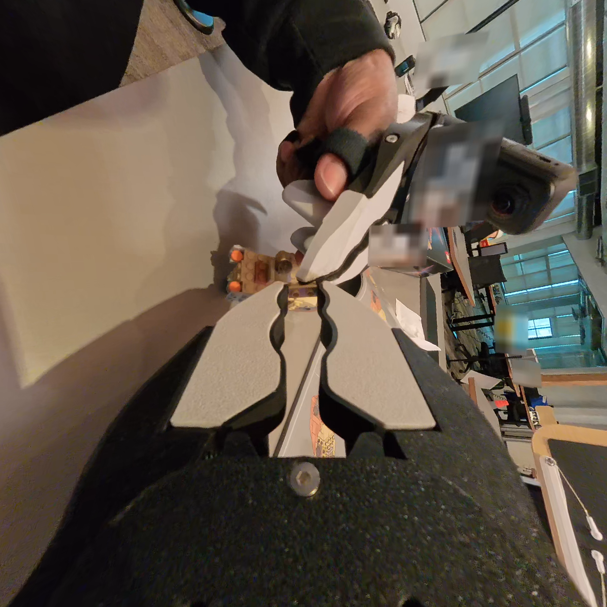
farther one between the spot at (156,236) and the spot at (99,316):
the spot at (156,236)
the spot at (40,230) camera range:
0.13 m
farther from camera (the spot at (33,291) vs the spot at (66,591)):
the spot at (33,291)
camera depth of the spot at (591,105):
4.30 m
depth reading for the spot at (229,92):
0.26 m
